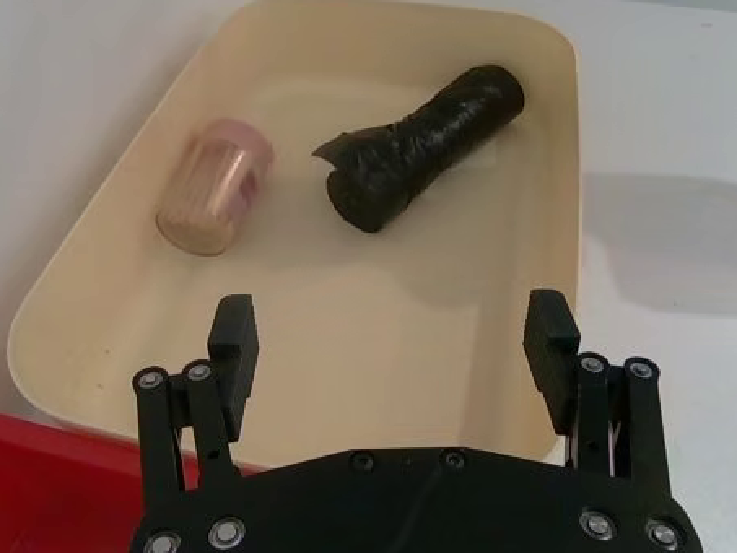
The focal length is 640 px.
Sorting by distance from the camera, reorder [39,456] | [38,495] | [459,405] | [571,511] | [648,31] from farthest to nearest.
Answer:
[648,31] → [459,405] → [38,495] → [39,456] → [571,511]

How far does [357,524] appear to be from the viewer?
0.369ft

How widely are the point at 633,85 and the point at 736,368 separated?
10.82 inches

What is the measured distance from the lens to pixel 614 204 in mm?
443

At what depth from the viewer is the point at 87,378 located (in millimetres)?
352

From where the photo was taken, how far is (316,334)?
0.386 m

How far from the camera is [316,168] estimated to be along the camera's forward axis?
48.1 centimetres

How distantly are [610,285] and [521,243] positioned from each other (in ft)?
0.205

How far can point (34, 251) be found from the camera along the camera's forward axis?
35.3cm

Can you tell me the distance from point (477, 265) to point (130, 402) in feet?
0.735

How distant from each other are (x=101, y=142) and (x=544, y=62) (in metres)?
0.314

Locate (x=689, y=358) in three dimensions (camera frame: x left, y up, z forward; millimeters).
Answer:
(-183, -47, 365)

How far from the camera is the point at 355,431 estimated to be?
1.146 feet

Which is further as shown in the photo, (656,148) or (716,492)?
(656,148)

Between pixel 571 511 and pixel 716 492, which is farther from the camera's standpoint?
pixel 716 492

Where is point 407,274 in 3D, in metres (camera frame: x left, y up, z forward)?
(-0.025, 0.002, 0.413)

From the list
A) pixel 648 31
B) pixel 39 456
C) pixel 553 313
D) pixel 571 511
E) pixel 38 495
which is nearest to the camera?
pixel 571 511

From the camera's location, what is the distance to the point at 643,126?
49.6 cm

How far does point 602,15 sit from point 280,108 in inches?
13.12

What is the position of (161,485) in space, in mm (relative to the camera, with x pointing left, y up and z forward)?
(42, -42, 131)

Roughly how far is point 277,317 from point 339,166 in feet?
0.344

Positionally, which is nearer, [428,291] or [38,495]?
[38,495]

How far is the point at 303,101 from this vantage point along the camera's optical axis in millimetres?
519
